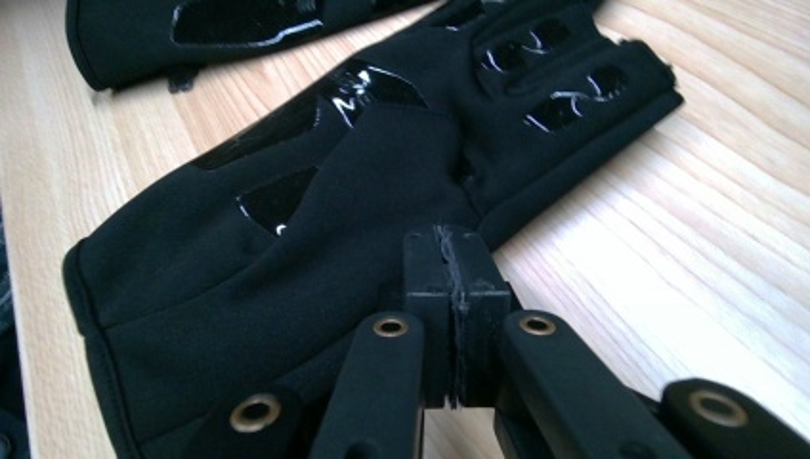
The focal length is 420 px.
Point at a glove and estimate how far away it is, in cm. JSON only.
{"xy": [470, 115], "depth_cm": 13.2}
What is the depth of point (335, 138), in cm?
13.7
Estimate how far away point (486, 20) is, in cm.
15.7
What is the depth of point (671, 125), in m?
0.127
